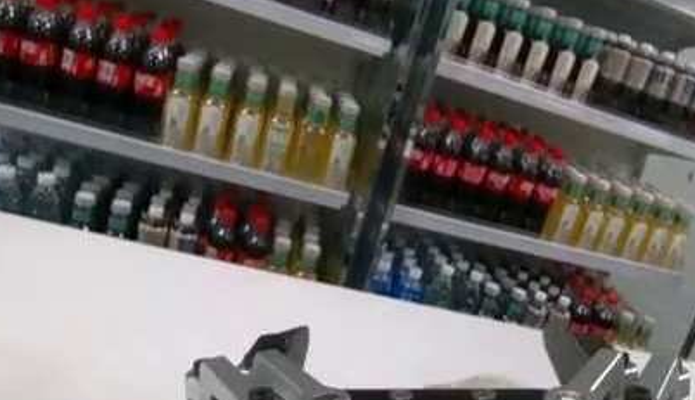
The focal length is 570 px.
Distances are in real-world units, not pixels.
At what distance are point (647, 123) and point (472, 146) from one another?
0.506 metres

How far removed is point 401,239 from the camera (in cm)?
159.8

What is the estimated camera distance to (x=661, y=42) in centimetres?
170.6

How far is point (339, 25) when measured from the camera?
4.067 ft

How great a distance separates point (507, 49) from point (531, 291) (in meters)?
0.653

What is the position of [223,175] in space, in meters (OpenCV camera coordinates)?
(-0.268, -0.053, 1.279)

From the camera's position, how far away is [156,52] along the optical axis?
4.002 ft

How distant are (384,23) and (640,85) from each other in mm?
694

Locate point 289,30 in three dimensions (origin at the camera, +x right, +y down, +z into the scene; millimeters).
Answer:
(-147, -438, 1487)

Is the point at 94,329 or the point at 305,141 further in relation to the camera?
the point at 305,141

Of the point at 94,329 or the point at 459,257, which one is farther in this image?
the point at 459,257

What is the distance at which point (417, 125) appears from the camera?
4.045 feet

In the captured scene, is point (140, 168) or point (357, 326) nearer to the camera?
point (357, 326)

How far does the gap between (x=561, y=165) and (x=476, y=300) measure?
1.342ft

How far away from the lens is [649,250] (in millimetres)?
1492

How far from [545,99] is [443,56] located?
0.929ft

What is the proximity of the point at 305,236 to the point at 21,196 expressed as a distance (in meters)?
0.615

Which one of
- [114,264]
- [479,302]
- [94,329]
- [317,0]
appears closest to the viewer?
[94,329]

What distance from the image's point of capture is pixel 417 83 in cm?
120.0

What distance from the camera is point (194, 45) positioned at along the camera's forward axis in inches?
57.38

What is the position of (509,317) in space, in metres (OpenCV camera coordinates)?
(0.431, 0.312, 1.475)

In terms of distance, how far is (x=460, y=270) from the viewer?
4.858 ft

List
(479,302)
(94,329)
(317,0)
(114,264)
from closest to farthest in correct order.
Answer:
(94,329), (114,264), (317,0), (479,302)
